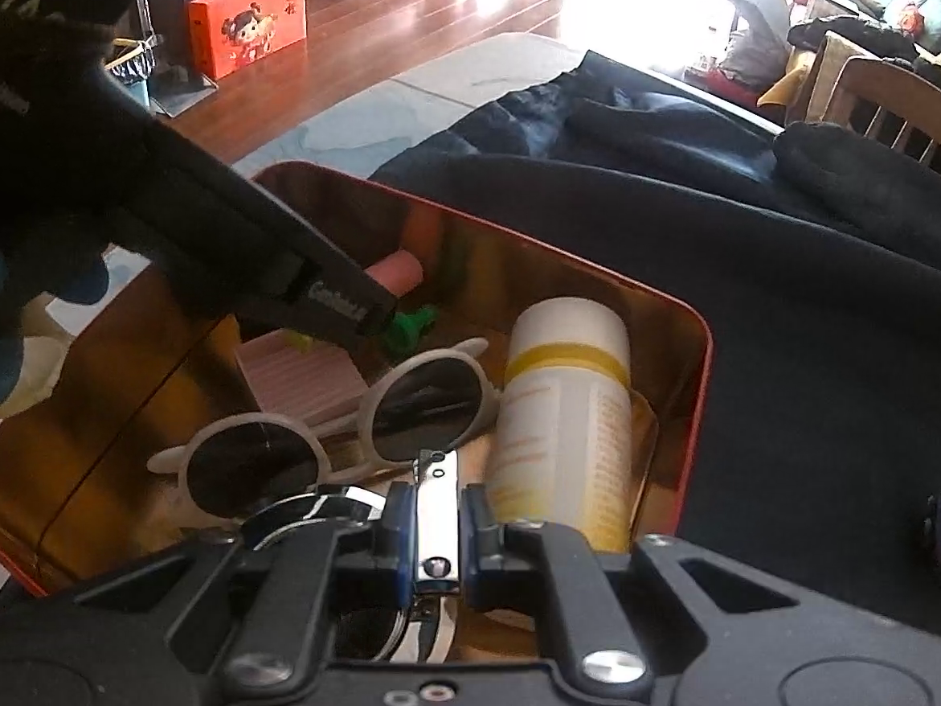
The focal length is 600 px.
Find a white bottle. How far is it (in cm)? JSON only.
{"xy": [561, 445], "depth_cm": 17.0}
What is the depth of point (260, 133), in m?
1.686
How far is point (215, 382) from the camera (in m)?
0.228
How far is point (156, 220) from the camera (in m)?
0.090
